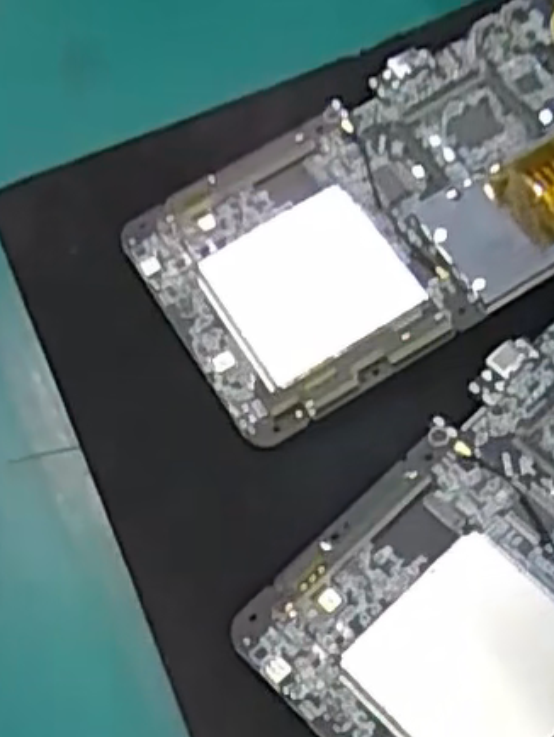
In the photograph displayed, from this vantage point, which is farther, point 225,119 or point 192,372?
point 225,119

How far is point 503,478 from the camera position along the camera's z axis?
215 millimetres

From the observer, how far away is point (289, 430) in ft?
0.769

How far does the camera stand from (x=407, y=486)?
0.218 meters

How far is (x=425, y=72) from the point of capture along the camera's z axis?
26.8 cm

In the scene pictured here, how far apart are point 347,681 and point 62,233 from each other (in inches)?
5.34

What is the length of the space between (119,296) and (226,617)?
86 mm

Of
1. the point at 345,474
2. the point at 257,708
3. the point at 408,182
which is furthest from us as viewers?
the point at 408,182

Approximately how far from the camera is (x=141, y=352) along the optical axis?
0.824 feet

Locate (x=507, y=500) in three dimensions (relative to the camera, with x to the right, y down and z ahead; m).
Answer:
(0.048, 0.028, 0.214)

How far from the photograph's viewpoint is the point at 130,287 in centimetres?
26.0

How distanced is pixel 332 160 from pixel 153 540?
4.09 inches

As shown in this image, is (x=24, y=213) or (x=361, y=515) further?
(x=24, y=213)

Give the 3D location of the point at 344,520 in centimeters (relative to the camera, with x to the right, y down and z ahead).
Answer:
(1.4, 3.2, 21.6)

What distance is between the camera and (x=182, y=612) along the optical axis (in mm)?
217

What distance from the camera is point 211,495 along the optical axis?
0.232 metres

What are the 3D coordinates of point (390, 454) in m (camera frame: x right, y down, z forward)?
(0.025, 0.019, 0.225)

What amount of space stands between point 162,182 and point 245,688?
12.9 cm

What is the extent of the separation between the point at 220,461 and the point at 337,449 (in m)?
0.027

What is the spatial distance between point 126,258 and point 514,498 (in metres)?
0.113

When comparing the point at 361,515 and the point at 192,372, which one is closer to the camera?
the point at 361,515

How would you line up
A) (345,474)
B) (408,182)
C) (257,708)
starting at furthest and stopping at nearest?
(408,182)
(345,474)
(257,708)

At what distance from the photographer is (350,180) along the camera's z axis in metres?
0.261
